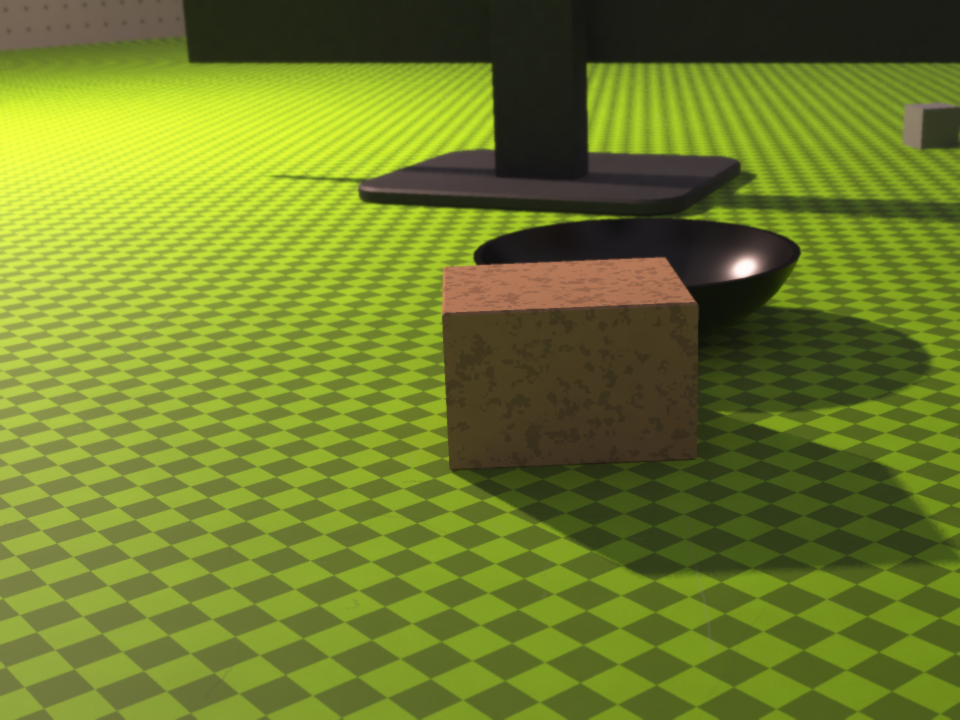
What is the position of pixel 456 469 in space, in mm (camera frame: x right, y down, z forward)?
(-7, 34, 412)

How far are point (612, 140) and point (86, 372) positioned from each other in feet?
2.085

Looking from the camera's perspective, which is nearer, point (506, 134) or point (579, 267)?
point (579, 267)

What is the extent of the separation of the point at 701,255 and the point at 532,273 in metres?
0.172

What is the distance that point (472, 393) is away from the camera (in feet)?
1.328

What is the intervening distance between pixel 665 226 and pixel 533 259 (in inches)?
2.51

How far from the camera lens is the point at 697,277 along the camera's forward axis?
0.587 meters

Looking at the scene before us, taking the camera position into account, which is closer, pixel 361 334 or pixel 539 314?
pixel 539 314

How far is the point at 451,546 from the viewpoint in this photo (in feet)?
1.184

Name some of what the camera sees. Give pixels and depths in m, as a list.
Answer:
- monitor (554, 78): 0.831 m
- cube (931, 125): 0.968 m

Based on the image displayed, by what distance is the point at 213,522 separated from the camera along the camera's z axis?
15.05 inches

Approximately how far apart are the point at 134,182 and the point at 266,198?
14.0 cm

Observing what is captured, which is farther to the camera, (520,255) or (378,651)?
(520,255)

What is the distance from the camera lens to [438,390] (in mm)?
488

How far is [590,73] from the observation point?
5.327 feet

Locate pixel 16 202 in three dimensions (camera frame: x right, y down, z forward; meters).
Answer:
(-0.314, -0.107, 0.907)

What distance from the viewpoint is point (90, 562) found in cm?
36.0

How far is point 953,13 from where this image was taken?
0.749 metres
